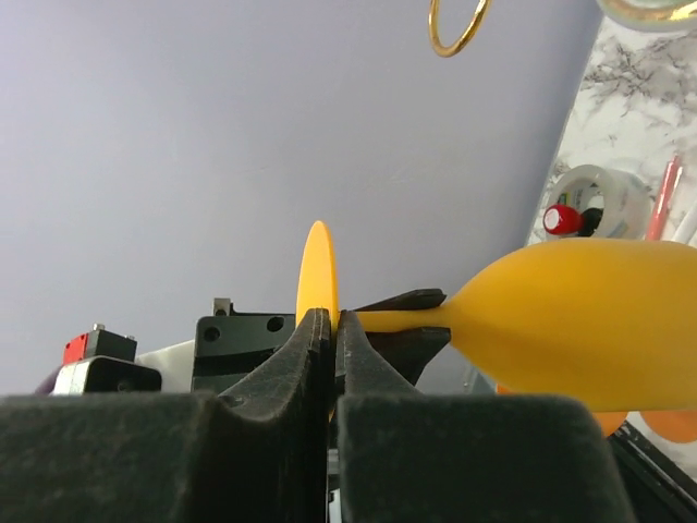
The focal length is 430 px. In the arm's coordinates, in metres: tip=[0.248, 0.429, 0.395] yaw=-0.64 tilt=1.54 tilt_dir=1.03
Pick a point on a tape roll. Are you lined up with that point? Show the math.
Tape roll: at (615, 191)
Where the gripper would land, going straight down: (504, 341)
Error right in the image ≈ -0.103 m (measured in the arm's xy plane; from this camera angle, the point appears right of the landing spot)
Error up in the image ≈ 0.246 m
Image right, in the arm's axes = (cos(yaw), sin(yaw)) = (cos(-0.64), sin(-0.64)) = (0.802, -0.597)
Image up, in the arm's axes = (-sin(yaw), cos(yaw)) = (0.597, 0.802)
Move = error right * image right + error up * image up = -0.103 * (0.802, -0.597) + 0.246 * (0.597, 0.802) = (0.064, 0.259) m
Goal = tip + move = (0.248, 0.429) + (0.064, 0.259) = (0.312, 0.688) m
Distance to move = sqrt(0.064^2 + 0.259^2) = 0.267 m
Lined up (within 0.02 m)? 0.267 >= 0.02, so no
